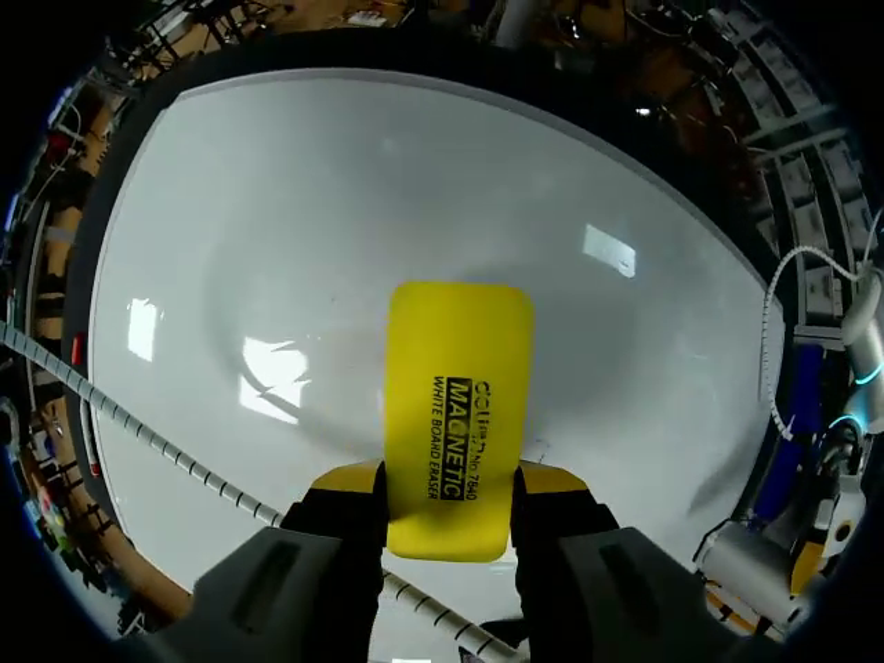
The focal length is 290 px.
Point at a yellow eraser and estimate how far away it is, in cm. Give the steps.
Pixel: (459, 337)
Edges: (385, 419), (523, 425)
Apparent size = sqrt((523 - 385)^2 + (425 - 419)^2) = 138 px
True size: about 4.4 cm
Distance = focal length * true size / apparent size = 290 * 4.4 / 138 = 9.2 cm
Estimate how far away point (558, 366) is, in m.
0.169
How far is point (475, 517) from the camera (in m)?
0.086
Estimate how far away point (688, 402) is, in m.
0.186
